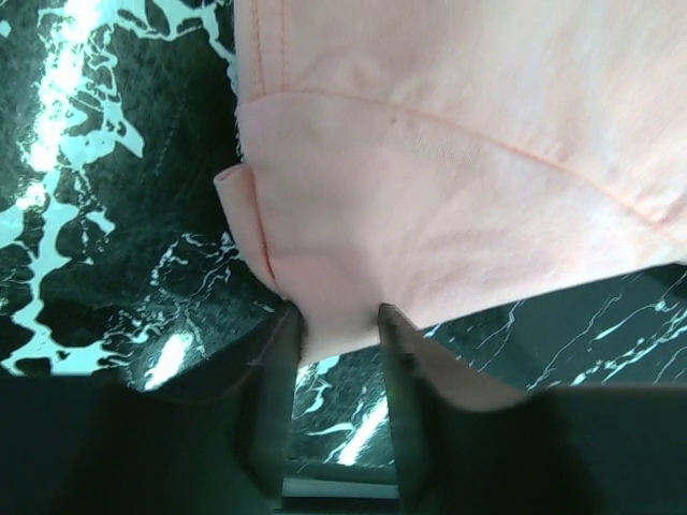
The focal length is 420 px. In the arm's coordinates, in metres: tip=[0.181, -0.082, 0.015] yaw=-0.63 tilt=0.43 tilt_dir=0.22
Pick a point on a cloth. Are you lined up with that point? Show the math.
Cloth: pixel (456, 158)
Where the gripper would land: (339, 315)
Error right in the picture ≈ 0.039 m
Error up in the picture ≈ 0.054 m
Picture right, in the arm's axes = (cos(yaw), sin(yaw)) = (cos(-0.63), sin(-0.63)) = (0.808, -0.589)
Picture up, in the arm's axes = (-sin(yaw), cos(yaw)) = (0.589, 0.808)
Move = error right × picture right + error up × picture up = 0.039 × (0.808, -0.589) + 0.054 × (0.589, 0.808) = (0.063, 0.021) m
Goal = tip + move = (0.181, -0.082) + (0.063, 0.021) = (0.244, -0.061) m
Distance to move = √(0.063² + 0.021²) = 0.066 m
Lined up (within 0.02 m)? 0.066 ≥ 0.02, so no
